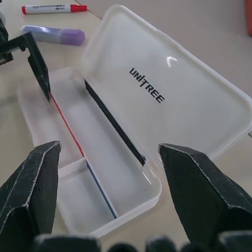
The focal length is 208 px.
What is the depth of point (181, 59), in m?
0.181
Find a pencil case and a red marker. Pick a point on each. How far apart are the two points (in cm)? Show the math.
Pencil case: pixel (176, 100), depth ~ 18.3 cm
Red marker: pixel (54, 9), depth ~ 39.4 cm
Difference across the image ~ 25.1 cm
Depth difference = 39.4 - 18.3 = 21.1 cm
Distance = sqrt(difference across the image**2 + depth difference**2) = sqrt(25.1**2 + 21.1**2) = 32.8 cm
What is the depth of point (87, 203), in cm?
18.2
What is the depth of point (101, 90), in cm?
25.5
